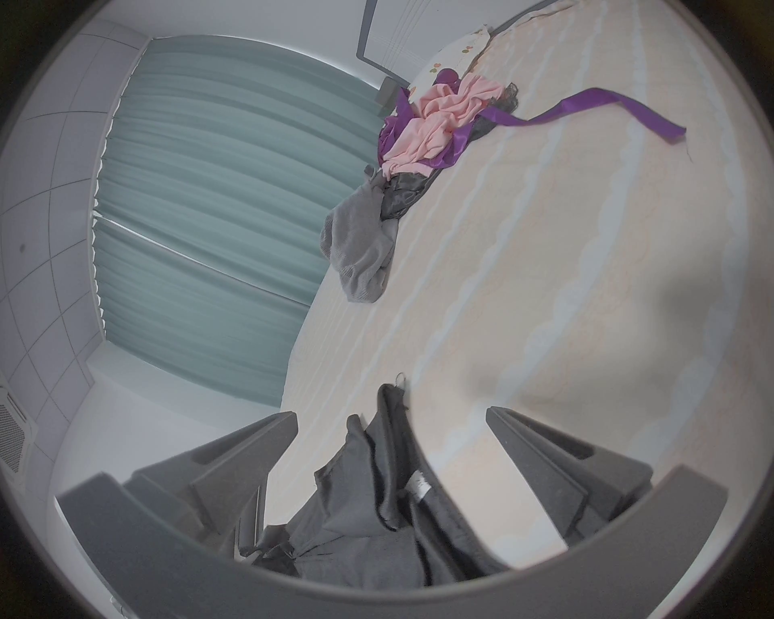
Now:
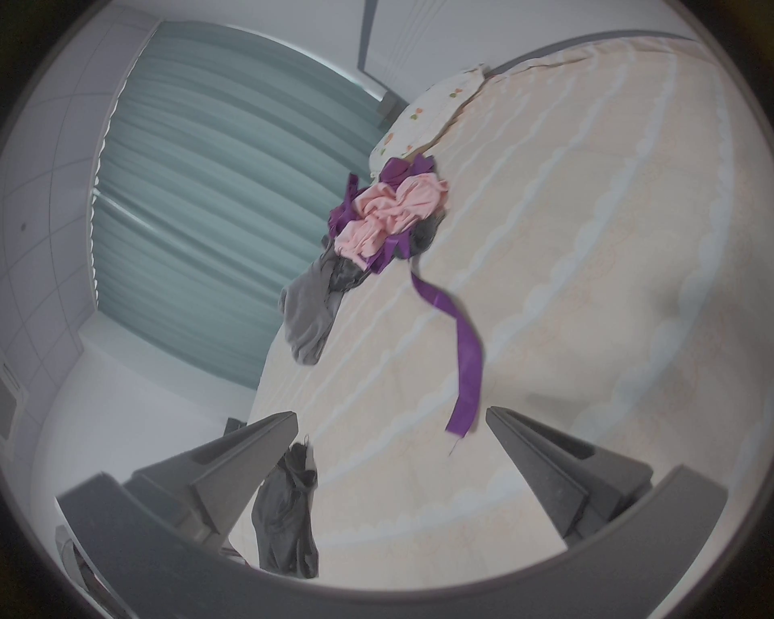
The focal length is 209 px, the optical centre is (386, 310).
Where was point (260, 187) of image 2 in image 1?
[267, 186]
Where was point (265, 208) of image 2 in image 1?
[273, 206]
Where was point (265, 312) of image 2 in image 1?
[282, 318]
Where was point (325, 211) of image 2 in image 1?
[336, 203]
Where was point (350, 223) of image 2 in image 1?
[412, 120]
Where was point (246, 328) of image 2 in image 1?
[263, 339]
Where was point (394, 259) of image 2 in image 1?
[471, 142]
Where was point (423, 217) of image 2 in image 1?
[494, 99]
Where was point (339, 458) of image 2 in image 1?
[522, 335]
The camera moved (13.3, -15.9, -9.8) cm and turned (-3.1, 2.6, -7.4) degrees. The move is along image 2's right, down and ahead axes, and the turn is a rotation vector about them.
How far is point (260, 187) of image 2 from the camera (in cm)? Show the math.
Match in image 1: (267, 186)
Lens distortion: too large to triangulate
Depth ≈ 119.9 cm
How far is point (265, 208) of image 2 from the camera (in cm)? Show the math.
Match in image 1: (273, 206)
Lens distortion: too large to triangulate
Depth ≈ 129.0 cm
